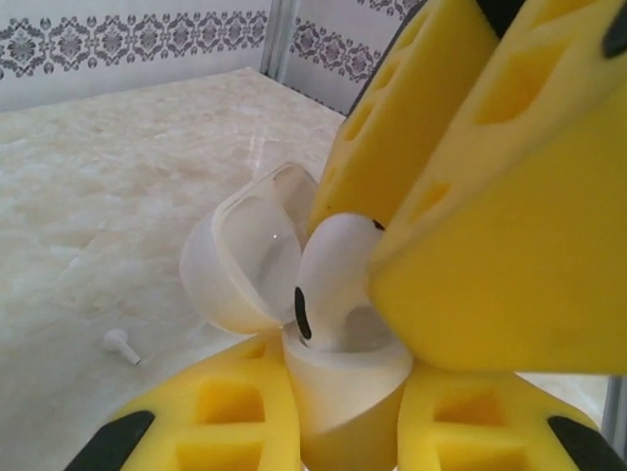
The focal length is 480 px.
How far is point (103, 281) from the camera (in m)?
0.397
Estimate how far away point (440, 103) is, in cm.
9.7
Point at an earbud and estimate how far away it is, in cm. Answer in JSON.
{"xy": [331, 292], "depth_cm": 7.2}
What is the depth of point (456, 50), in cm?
9.8
